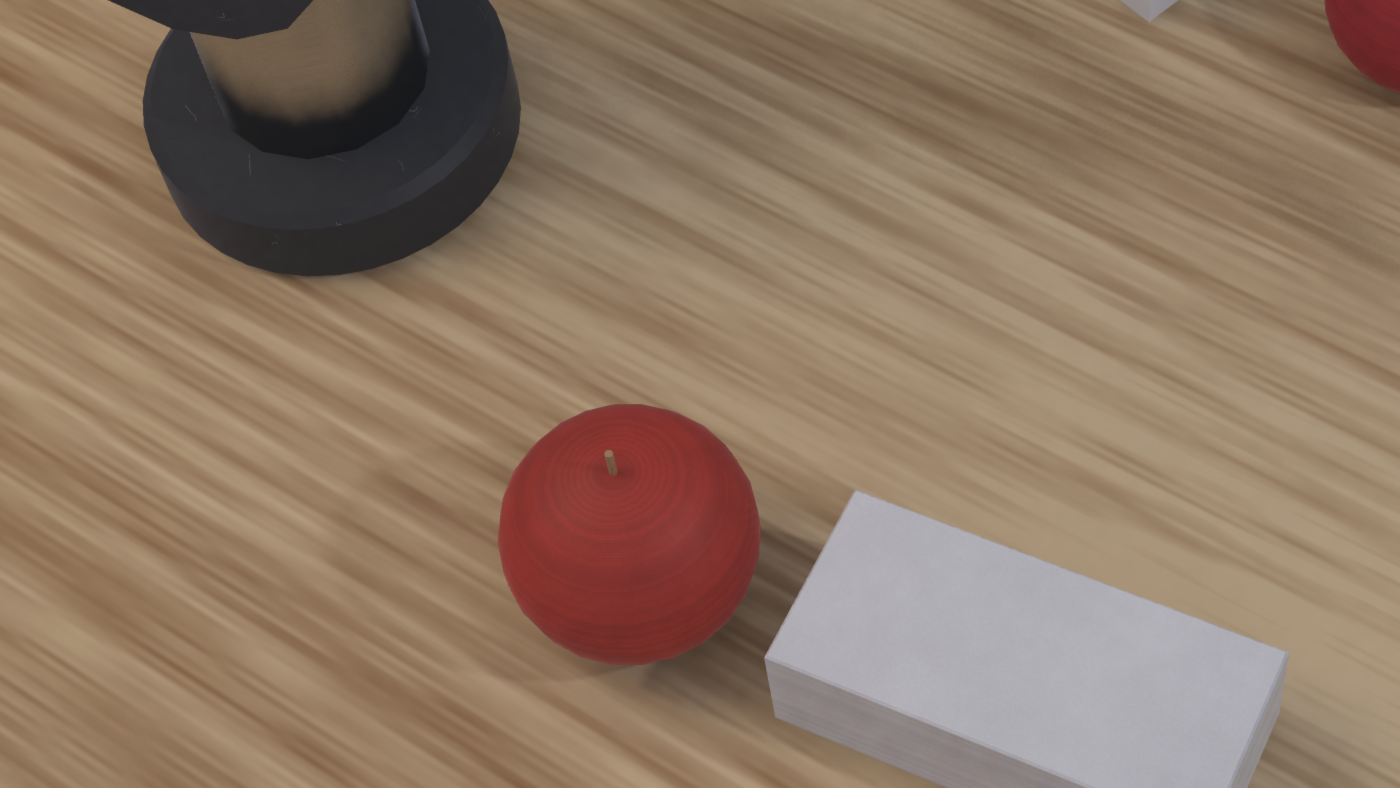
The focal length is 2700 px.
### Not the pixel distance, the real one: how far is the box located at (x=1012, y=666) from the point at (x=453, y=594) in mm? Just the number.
187

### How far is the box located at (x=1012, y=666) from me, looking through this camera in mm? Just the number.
777

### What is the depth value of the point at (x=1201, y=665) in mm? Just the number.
770

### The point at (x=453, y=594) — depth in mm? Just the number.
857

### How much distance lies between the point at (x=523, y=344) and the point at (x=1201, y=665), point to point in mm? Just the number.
261

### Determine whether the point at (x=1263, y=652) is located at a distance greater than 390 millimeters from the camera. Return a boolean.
true

